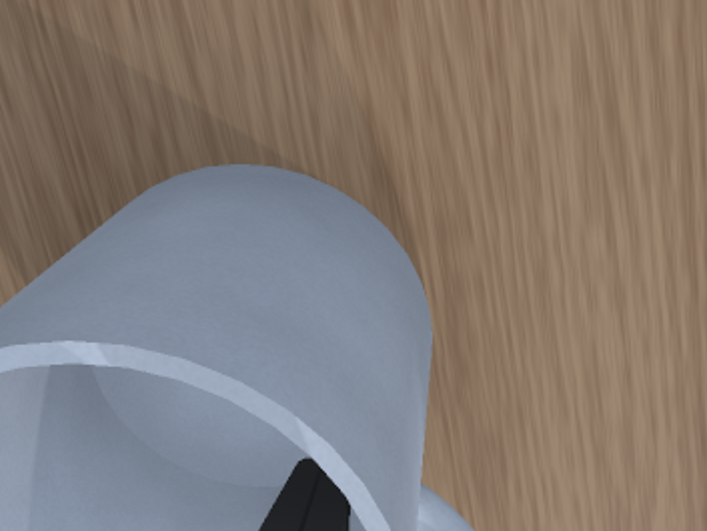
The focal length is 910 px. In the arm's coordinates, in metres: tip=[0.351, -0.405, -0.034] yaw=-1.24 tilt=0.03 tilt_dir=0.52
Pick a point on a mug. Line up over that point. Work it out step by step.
Mug: pixel (153, 489)
Spot straight below the gripper: (366, 312)
Gap right in the picture ≈ -0.048 m
Gap up in the picture ≈ -0.038 m
Picture right, in the arm's axes = (cos(yaw), sin(yaw)) = (cos(-1.24), sin(-1.24)) = (0.325, -0.946)
Picture up, in the arm's axes = (-sin(yaw), cos(yaw)) = (0.946, 0.325)
Move = gap right × picture right + gap up × picture up = -0.048 × (0.325, -0.946) + (-0.038) × (0.946, 0.325) = (-0.052, 0.033) m
New position = tip + move = (0.351, -0.405) + (-0.052, 0.033) = (0.299, -0.372) m
Distance to move = √((-0.052)² + 0.033²) = 0.062 m
Lined up before the move (within 0.02 m)? 0.062 ≥ 0.02, so no
